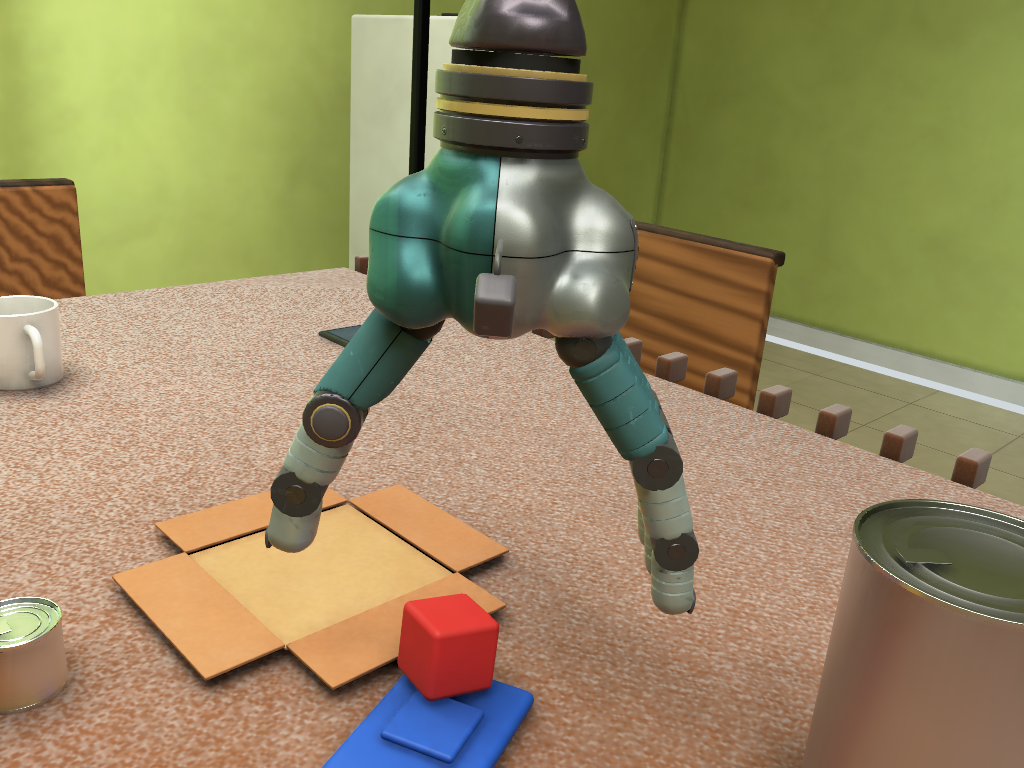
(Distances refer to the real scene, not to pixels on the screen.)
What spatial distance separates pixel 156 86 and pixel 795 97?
286.5 cm

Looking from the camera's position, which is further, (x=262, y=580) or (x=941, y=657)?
(x=262, y=580)

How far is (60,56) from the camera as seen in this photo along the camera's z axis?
2690mm

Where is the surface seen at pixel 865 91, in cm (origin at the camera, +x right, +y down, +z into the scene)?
(158.3, -131.0, 400.0)

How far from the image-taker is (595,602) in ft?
2.399

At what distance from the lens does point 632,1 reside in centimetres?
432.9

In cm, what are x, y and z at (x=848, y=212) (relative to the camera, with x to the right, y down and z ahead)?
(156.7, -79.8, 415.8)

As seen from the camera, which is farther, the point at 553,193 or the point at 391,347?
the point at 391,347

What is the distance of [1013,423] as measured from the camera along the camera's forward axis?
352.1 centimetres

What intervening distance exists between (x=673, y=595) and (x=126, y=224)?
288.3 cm

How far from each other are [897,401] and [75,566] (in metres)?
3.532

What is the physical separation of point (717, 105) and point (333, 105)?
6.947 ft

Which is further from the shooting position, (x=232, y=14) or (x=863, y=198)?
(x=863, y=198)

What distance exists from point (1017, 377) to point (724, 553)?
11.554 feet

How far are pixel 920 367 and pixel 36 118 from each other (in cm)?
359.5

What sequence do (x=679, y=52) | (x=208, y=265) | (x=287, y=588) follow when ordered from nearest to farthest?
(x=287, y=588), (x=208, y=265), (x=679, y=52)

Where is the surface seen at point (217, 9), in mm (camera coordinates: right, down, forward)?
(-980, -1246, 2971)

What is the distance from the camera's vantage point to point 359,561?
2.467 ft

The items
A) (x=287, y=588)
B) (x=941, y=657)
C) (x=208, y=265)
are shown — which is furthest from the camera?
(x=208, y=265)

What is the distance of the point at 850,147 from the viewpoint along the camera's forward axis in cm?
409.5

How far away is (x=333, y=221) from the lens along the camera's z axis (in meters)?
3.518

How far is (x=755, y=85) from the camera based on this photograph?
4379mm

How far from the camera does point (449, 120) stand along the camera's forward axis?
0.454 m
